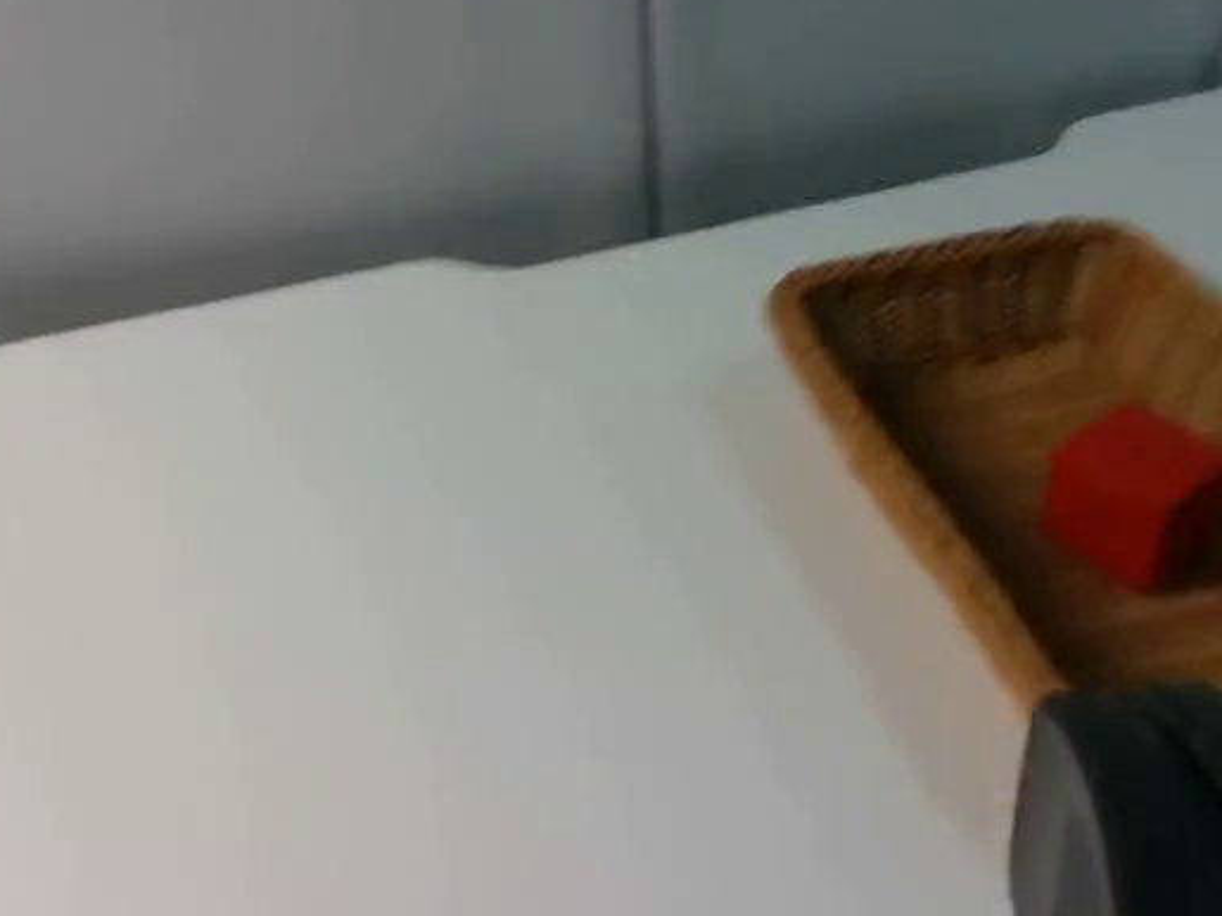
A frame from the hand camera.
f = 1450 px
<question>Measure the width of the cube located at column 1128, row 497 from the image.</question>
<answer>6.9cm</answer>
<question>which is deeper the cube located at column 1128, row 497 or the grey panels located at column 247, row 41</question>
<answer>The grey panels is further away.</answer>
